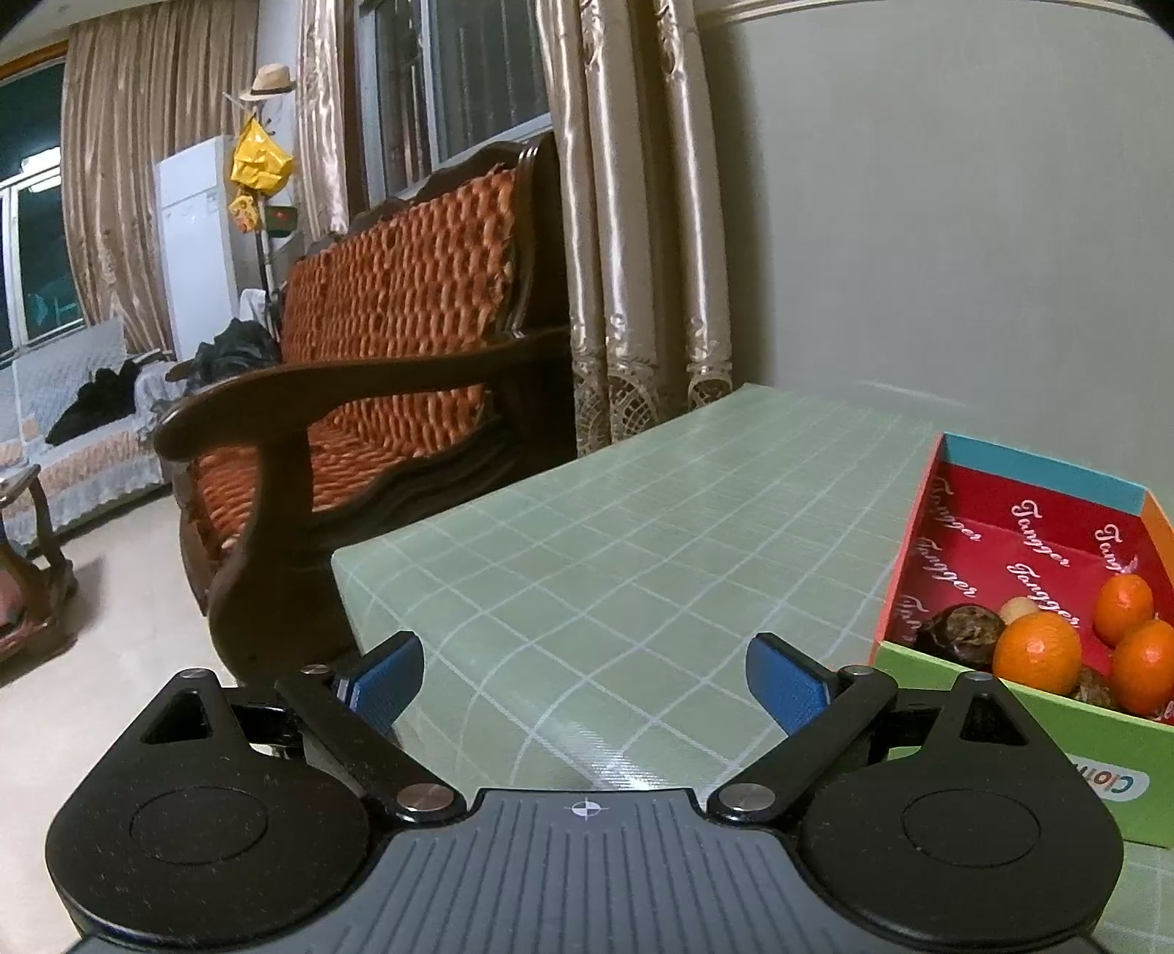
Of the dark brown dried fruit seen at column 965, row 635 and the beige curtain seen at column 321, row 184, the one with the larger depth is the beige curtain.
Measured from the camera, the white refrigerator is 217.1 cm away.
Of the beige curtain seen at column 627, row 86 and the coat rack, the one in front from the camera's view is the beige curtain.
